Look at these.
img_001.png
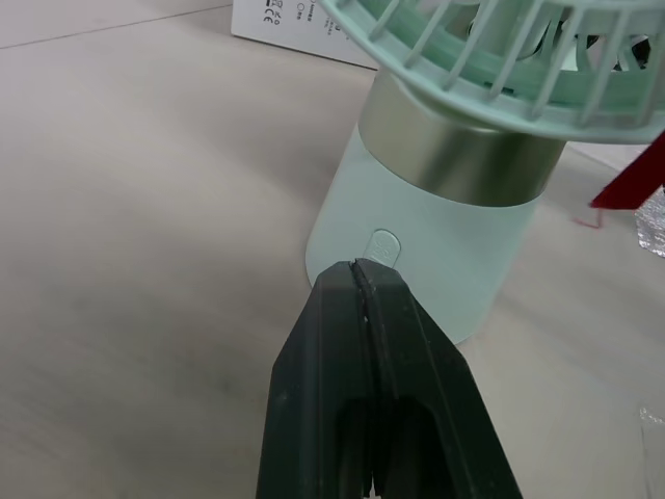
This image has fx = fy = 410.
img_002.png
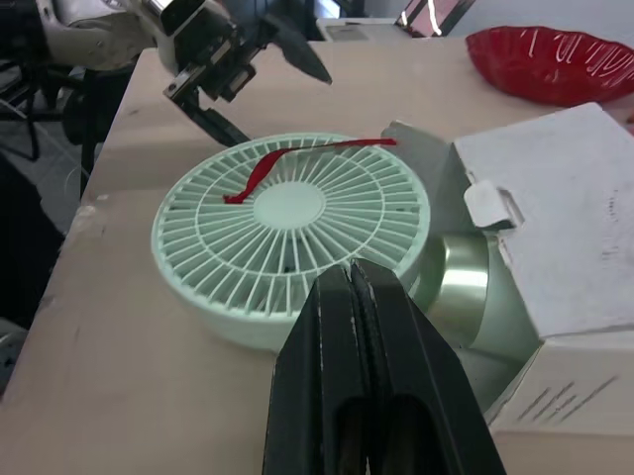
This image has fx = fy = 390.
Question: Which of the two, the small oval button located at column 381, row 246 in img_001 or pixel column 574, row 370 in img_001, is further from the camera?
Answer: pixel column 574, row 370 in img_001

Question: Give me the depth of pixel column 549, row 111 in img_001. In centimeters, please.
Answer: 8.1 cm

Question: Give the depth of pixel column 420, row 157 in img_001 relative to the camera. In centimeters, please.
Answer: 11.7 cm

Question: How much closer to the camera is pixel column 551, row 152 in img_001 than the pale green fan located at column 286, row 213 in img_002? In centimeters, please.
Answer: 6.5 cm

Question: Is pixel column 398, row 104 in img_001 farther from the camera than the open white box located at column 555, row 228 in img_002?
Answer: nope

